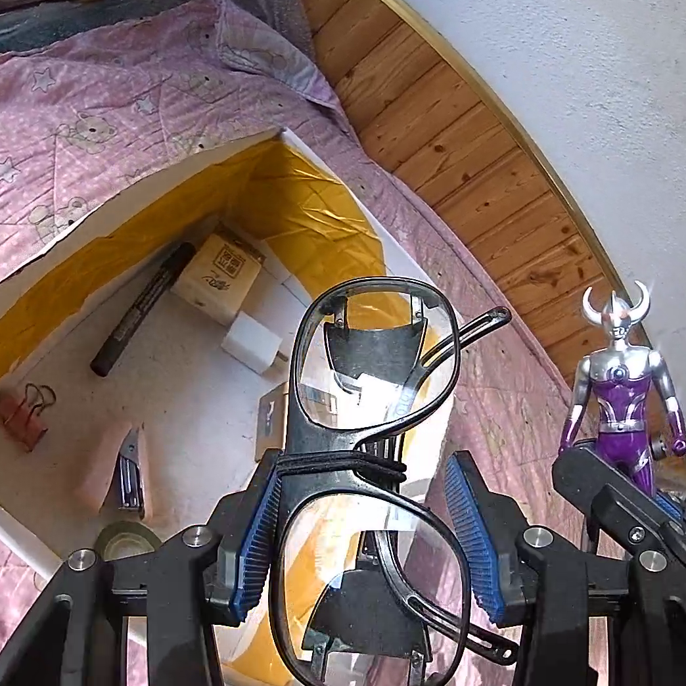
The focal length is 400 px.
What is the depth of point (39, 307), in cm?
15.7
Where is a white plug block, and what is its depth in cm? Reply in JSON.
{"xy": [253, 346], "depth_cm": 30.0}
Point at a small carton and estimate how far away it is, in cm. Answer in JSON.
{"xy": [223, 271], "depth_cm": 29.9}
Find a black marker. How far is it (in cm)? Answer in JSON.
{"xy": [141, 317], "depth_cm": 25.0}
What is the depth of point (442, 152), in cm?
59.6
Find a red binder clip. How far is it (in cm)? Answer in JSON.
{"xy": [23, 418], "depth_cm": 16.6}
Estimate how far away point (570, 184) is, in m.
0.563
